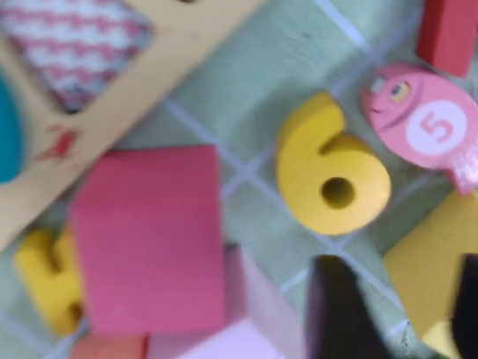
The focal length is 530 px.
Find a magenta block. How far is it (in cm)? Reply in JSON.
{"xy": [150, 239], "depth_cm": 12.7}
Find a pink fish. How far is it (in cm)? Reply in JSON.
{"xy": [431, 126], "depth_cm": 13.2}
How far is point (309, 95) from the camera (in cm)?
14.8
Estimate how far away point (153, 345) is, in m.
0.157
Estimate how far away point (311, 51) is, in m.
0.144
